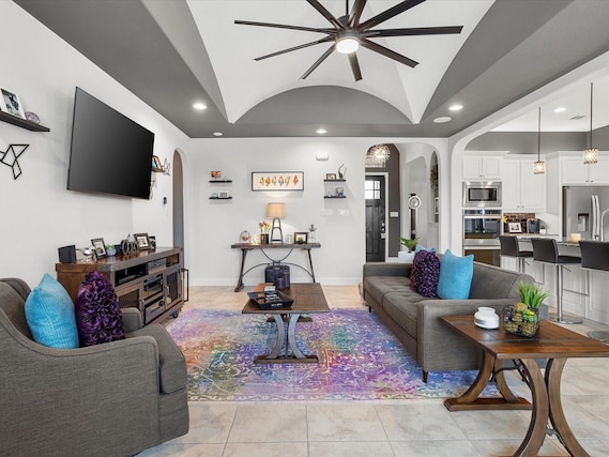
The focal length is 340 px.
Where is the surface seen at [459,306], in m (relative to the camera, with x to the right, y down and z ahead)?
(1.10, 0.56, 2.43)

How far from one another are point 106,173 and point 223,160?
2944mm

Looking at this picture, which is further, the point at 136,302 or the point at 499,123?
the point at 499,123

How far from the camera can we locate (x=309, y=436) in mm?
1881

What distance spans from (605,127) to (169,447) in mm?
8757

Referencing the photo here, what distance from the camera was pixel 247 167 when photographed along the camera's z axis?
6.06m

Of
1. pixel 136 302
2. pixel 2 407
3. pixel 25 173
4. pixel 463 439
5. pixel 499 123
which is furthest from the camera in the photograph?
pixel 499 123

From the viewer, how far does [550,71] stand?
11.1ft

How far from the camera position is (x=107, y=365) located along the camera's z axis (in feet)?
5.09

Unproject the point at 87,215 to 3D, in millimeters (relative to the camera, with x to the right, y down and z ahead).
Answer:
(-2026, -120, 3175)

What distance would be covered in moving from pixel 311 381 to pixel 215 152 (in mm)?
4647

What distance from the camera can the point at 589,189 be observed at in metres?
6.52

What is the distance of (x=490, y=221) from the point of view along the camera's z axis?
6177mm

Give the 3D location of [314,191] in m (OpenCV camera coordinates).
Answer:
(0.17, -0.67, 6.06)

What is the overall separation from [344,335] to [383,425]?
4.85 feet

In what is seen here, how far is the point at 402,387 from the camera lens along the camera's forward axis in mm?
2409

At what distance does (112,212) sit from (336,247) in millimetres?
3664

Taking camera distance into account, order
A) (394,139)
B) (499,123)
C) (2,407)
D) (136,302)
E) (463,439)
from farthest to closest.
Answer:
(394,139), (499,123), (136,302), (463,439), (2,407)

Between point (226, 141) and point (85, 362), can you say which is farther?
point (226, 141)

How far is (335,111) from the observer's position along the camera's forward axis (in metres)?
5.17

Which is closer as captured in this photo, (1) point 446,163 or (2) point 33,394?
(2) point 33,394

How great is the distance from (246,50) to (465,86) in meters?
2.48

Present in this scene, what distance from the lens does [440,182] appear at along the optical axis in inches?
241
